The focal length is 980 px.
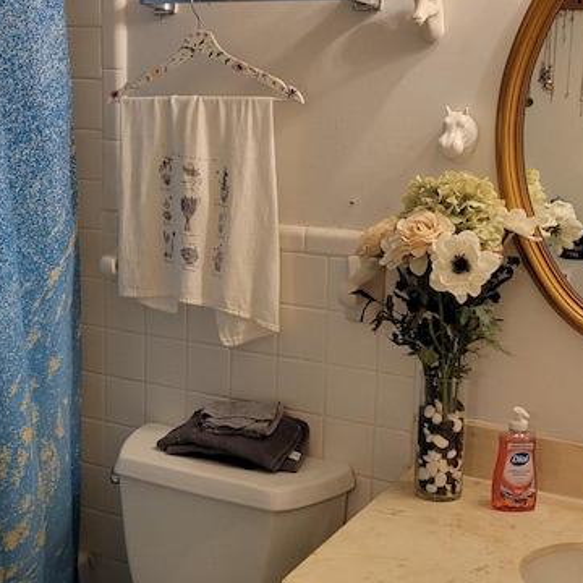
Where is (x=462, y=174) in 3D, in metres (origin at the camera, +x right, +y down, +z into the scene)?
(0.29, -0.20, 1.65)

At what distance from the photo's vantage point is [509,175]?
170 cm

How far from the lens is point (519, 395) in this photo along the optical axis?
1765mm

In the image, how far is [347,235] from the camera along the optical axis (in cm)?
185

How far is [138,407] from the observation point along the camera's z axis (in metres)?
2.16

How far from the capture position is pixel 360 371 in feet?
6.22

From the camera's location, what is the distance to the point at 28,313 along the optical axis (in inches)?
77.1

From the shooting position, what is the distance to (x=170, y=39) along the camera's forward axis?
1995 mm

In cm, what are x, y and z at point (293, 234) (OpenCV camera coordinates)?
(0, -11, 191)

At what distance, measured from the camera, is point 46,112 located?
1.92 m

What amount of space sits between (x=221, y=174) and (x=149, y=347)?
44cm

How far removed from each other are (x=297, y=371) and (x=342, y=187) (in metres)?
0.38

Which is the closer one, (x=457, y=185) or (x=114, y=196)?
(x=457, y=185)

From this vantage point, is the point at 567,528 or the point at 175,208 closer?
the point at 567,528

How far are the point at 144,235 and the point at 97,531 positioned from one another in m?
0.73

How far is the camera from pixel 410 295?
1.67m

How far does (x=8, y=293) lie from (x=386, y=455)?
779 millimetres

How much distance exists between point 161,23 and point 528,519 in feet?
3.91

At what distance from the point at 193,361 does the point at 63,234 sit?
0.38 m

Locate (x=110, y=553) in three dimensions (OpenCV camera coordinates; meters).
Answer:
(-0.41, 0.60, 2.25)
